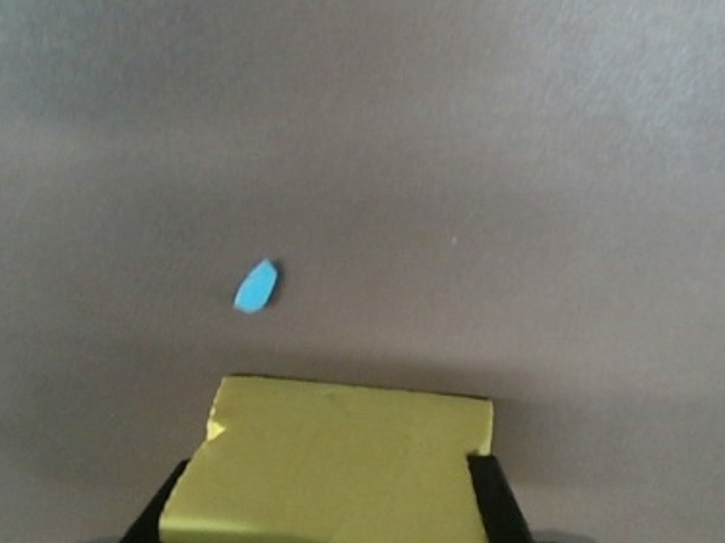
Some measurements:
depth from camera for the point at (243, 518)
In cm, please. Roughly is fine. Depth: 13cm.
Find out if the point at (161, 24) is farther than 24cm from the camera No.
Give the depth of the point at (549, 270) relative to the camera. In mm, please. Approximately 167mm.
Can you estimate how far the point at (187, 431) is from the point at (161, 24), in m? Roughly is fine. Roughly 0.10m in a straight line.
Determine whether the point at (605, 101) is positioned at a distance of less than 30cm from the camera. Yes.
